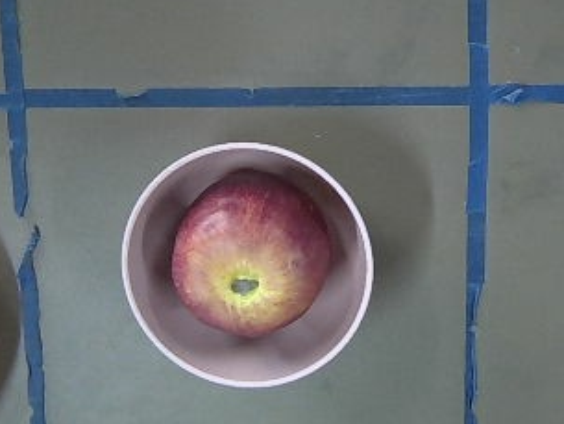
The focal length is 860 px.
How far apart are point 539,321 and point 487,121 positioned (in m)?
0.111

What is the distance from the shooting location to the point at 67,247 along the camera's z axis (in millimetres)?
483

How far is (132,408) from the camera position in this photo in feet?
1.630

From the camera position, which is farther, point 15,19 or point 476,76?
point 15,19

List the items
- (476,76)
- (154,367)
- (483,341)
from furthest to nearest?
(154,367) > (483,341) > (476,76)

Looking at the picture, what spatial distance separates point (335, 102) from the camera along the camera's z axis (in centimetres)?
44.3

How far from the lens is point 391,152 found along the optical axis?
444mm

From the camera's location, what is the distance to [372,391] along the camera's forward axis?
47.2cm

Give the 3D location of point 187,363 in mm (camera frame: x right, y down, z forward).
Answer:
(-44, 73, 426)

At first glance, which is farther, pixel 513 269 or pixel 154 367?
pixel 154 367

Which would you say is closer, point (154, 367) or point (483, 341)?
point (483, 341)

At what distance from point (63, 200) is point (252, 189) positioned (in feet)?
0.404

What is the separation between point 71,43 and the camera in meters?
0.460

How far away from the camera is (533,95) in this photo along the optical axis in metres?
0.424

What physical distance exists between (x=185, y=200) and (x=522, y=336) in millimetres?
190

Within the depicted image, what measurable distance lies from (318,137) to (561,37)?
5.29 inches

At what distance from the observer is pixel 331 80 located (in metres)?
0.441

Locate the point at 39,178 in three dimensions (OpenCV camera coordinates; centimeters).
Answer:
(-12.7, -1.8, 47.8)

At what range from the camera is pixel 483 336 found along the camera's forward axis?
0.454m

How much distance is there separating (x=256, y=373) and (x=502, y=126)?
175 millimetres

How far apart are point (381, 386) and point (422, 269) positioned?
6.9 centimetres

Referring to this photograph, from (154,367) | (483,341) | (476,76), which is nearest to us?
(476,76)

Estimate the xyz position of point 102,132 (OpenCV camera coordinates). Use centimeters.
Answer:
(-9.3, -4.2, 46.7)
